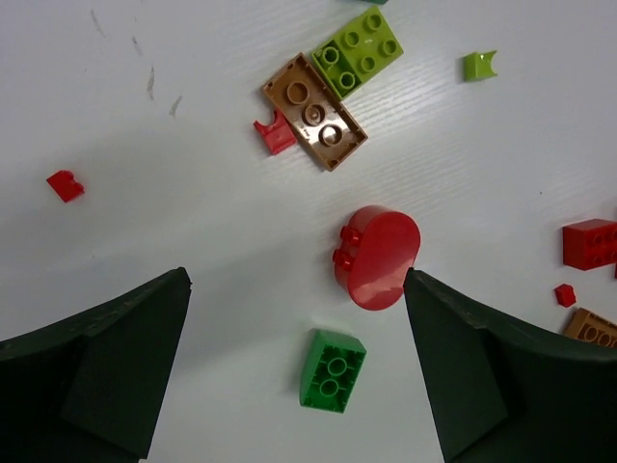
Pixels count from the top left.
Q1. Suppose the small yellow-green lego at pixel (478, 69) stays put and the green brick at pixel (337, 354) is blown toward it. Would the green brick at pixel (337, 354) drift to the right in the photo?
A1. yes

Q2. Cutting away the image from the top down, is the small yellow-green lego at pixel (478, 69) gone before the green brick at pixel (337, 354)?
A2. yes

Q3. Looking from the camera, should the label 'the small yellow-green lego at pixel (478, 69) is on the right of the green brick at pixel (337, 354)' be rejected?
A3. no

